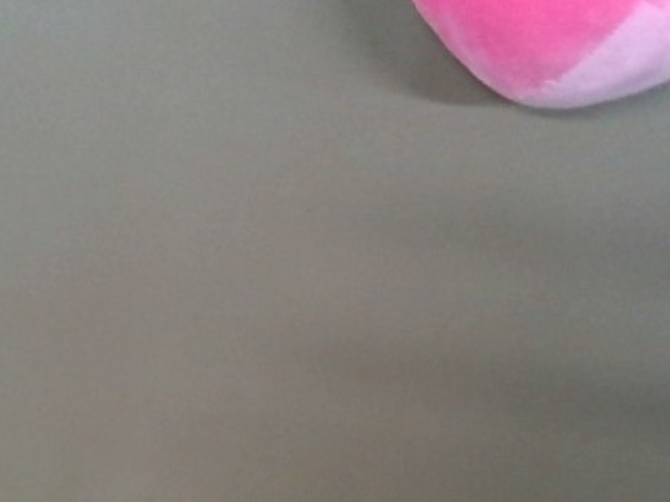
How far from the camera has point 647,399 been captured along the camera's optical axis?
613mm

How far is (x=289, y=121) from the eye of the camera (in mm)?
558

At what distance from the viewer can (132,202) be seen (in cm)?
56.6

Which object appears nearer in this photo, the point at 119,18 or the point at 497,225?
the point at 119,18

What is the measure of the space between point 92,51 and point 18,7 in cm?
5.5

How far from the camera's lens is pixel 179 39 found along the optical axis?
1.779ft

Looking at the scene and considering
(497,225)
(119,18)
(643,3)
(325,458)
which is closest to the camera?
(643,3)

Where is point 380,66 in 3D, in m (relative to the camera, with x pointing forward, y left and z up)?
(0.552, -0.027, 0.116)

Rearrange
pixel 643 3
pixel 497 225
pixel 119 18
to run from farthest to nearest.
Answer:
1. pixel 497 225
2. pixel 119 18
3. pixel 643 3

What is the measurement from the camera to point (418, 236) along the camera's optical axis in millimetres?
580

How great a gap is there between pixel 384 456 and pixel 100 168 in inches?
11.69

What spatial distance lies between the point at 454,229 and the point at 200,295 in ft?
0.597

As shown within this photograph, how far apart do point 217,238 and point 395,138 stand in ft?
0.449

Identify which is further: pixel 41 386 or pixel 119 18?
pixel 41 386

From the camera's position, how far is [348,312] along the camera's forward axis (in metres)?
0.591

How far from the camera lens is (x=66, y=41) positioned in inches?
21.23

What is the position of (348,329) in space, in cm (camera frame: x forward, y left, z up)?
(59.4, -0.9, -5.7)

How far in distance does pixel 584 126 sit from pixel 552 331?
140 mm

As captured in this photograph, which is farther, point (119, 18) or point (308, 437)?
point (308, 437)

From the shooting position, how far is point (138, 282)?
58.0 centimetres

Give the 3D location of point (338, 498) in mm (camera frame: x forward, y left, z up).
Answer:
(627, -3, -193)

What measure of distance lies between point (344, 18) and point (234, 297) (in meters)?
0.199

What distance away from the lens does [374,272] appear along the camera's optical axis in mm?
584
